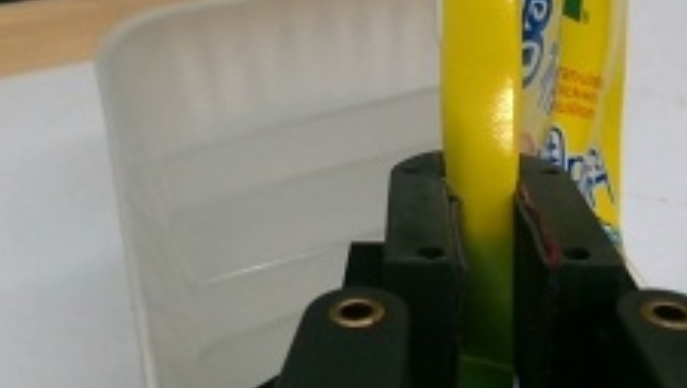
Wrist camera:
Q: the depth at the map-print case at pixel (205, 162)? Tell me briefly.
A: I can't answer that: there isn't a map-print case in the photo.
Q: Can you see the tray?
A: yes
